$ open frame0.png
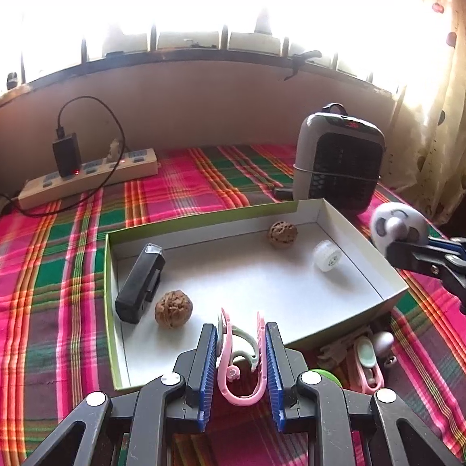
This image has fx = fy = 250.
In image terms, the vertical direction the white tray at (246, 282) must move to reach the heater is up.
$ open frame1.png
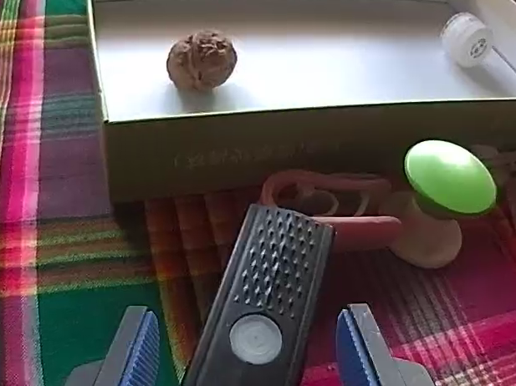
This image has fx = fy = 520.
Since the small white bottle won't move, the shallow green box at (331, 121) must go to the right in the image to meet it.
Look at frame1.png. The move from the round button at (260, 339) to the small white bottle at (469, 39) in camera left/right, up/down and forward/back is 116 millimeters to the right, 115 millimeters up and 129 millimeters forward.
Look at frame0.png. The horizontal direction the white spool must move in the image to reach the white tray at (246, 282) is left.
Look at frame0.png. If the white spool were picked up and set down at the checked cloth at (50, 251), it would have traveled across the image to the left.
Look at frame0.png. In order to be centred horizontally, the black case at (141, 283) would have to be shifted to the right.
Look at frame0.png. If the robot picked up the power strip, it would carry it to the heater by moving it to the right in the frame.
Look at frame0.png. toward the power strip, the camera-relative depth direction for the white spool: farther
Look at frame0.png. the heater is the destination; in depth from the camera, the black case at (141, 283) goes farther
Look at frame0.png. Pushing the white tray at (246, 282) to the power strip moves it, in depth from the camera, farther
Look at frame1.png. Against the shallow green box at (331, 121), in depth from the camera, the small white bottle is farther.
